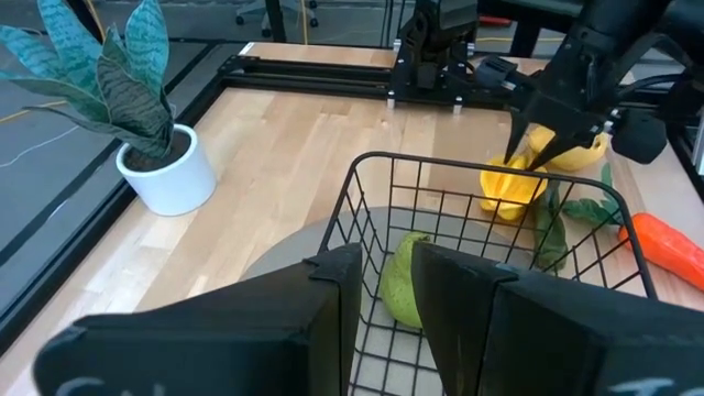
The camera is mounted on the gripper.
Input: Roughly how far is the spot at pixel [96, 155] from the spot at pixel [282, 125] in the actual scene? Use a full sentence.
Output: The straight-line distance between the spot at pixel [96, 155] and the spot at pixel [282, 125] is 179.0 cm.
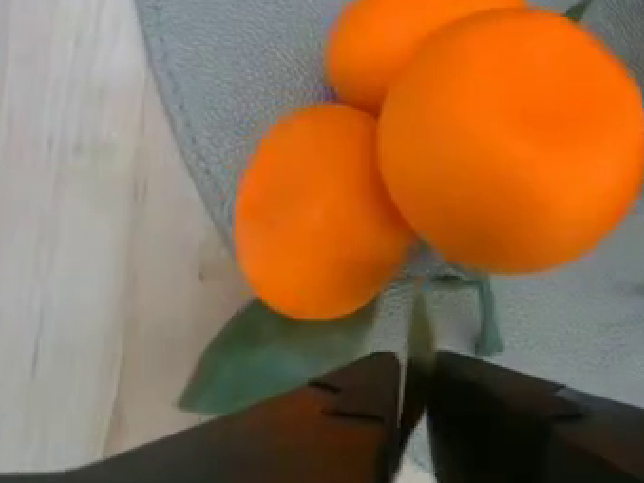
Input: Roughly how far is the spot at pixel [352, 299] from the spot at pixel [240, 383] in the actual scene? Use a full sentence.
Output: The straight-line distance between the spot at pixel [352, 299] and the spot at pixel [240, 383] is 3.7 cm.
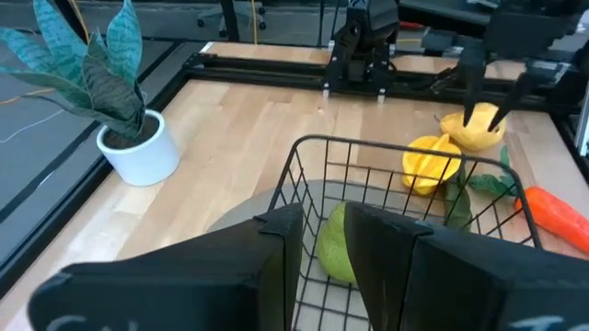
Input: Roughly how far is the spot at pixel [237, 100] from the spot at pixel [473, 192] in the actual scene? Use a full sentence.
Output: The straight-line distance between the spot at pixel [237, 100] and the spot at pixel [473, 192] is 44.1 cm.
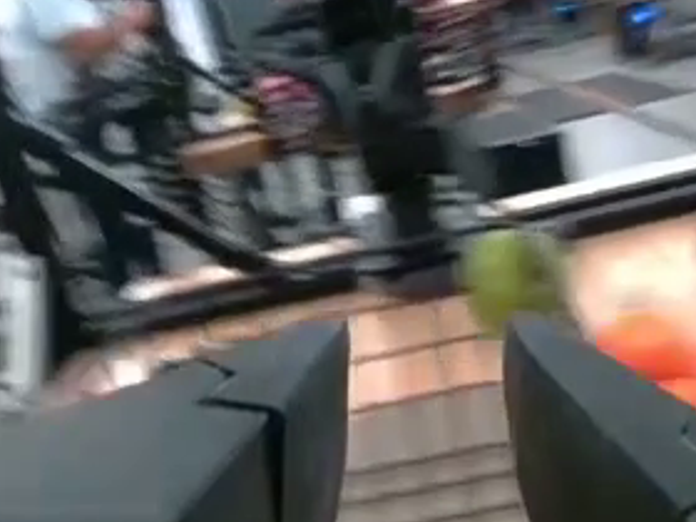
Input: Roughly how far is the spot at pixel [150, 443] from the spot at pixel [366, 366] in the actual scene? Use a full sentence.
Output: The straight-line distance between the spot at pixel [150, 443] and the spot at pixel [366, 366] is 57.3 cm.
